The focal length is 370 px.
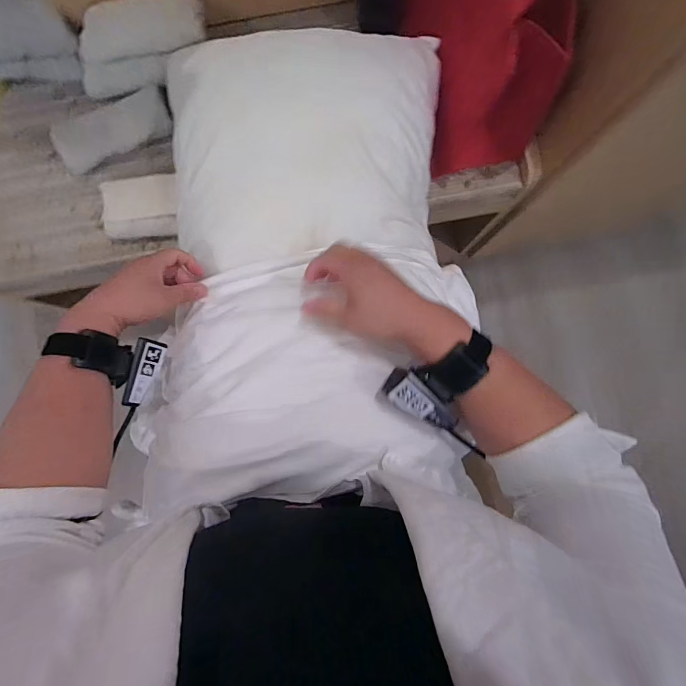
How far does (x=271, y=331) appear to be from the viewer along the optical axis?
0.40 meters

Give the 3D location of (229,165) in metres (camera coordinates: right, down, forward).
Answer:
(-0.143, -0.224, 0.472)

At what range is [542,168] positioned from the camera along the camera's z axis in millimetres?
622

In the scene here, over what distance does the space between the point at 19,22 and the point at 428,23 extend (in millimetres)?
649

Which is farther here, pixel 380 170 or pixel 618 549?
pixel 380 170

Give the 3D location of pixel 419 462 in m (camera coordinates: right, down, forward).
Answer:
(0.078, 0.122, 0.380)

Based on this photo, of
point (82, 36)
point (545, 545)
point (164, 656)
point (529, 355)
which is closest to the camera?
point (164, 656)

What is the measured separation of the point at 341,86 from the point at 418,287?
0.28 meters

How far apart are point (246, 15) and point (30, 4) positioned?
13.16 inches

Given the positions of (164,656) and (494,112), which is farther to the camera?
(494,112)

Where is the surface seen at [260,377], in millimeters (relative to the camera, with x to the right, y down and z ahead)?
(-86, 36, 389)

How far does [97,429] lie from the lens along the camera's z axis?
34.6 cm

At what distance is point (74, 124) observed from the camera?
616mm

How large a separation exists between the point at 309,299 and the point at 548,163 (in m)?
0.53

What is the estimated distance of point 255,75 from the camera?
0.50 m

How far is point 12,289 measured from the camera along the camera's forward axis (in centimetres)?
65.2

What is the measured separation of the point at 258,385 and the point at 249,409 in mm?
25

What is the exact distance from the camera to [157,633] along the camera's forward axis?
0.19 metres

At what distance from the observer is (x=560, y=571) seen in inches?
8.45

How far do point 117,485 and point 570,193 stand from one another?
1.16 metres

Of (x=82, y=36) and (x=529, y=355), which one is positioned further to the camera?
(x=529, y=355)

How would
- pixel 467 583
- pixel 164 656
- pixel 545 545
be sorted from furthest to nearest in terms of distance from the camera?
pixel 545 545
pixel 467 583
pixel 164 656

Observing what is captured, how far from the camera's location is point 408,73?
0.51 meters
